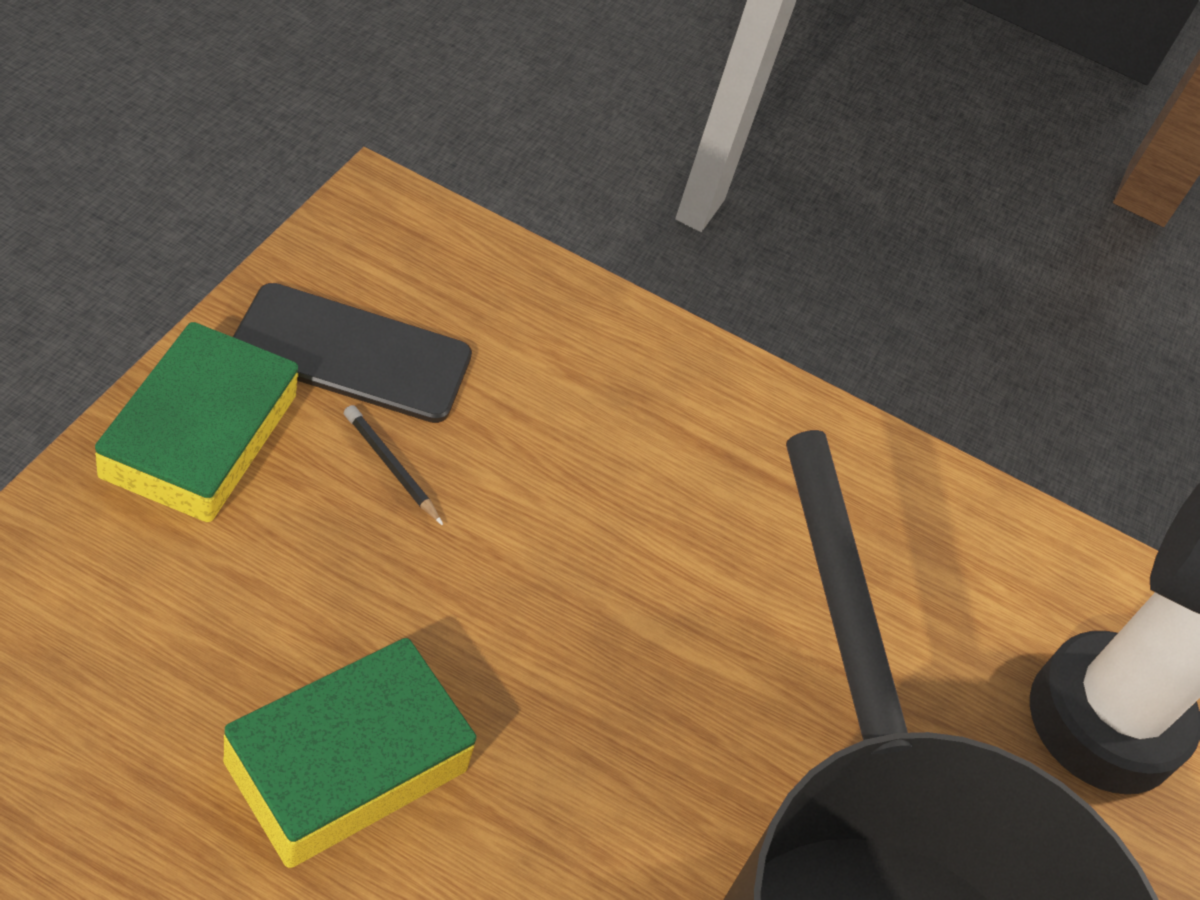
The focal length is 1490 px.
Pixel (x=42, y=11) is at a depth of 234.3 cm.
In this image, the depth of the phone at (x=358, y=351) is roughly 94.2 cm.
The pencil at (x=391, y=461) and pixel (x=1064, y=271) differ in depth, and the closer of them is the pencil at (x=391, y=461).
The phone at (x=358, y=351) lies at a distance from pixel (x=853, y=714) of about 37.6 cm.
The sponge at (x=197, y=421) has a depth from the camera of 85.6 cm.
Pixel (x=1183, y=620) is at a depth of 77.6 cm.
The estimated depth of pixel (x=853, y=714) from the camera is 86.0 cm.
